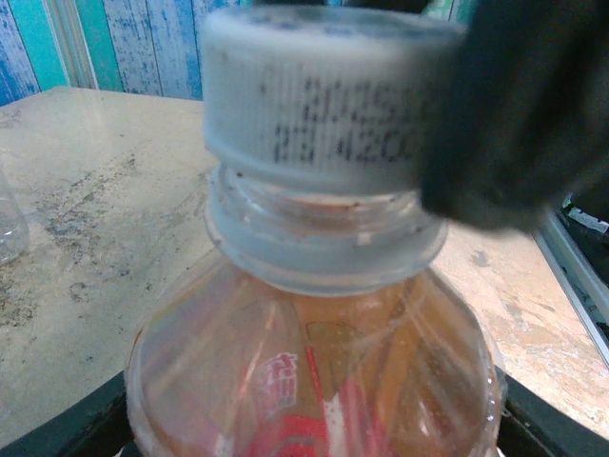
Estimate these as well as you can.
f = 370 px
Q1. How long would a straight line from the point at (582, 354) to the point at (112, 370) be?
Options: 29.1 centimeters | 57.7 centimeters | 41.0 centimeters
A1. 29.1 centimeters

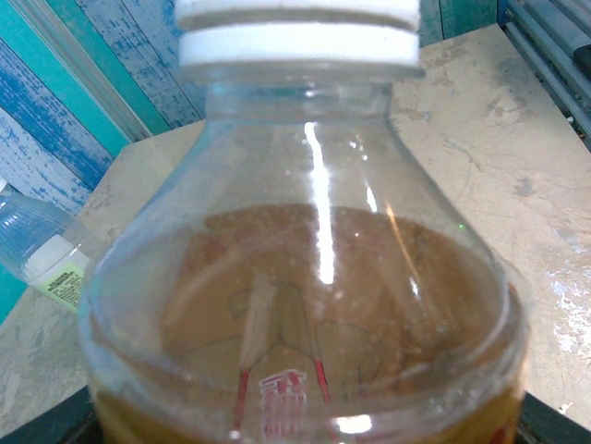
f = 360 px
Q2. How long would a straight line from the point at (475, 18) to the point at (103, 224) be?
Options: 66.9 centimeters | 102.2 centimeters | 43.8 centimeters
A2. 66.9 centimeters

